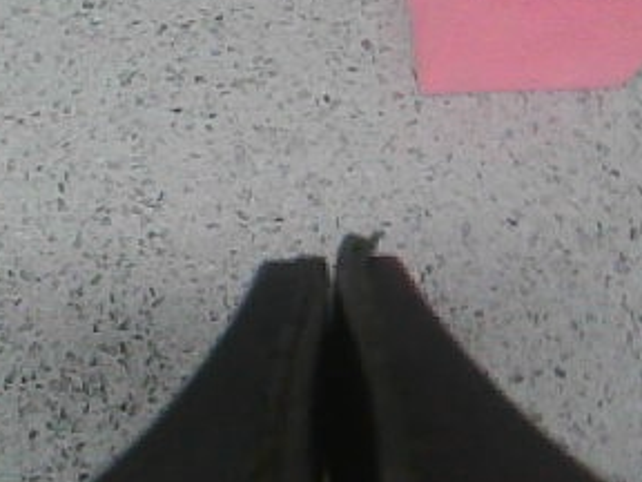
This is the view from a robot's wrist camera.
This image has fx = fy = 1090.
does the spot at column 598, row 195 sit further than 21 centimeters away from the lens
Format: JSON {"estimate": true}
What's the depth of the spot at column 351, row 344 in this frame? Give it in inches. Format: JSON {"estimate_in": 4.1}
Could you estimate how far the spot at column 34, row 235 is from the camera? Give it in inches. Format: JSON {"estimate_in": 11.0}
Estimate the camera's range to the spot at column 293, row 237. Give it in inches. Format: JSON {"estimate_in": 11.3}
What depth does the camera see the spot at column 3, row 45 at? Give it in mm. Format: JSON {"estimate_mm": 293}
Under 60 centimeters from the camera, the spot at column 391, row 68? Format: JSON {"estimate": true}
